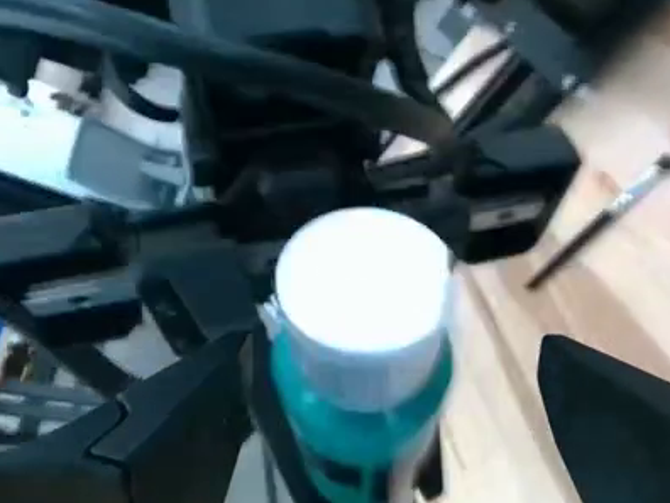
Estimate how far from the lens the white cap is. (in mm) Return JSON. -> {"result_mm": 83}
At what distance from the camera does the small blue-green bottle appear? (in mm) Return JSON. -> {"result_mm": 79}
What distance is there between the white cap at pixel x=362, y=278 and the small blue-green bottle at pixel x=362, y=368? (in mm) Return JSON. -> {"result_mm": 13}
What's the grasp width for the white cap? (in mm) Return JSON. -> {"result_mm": 24}
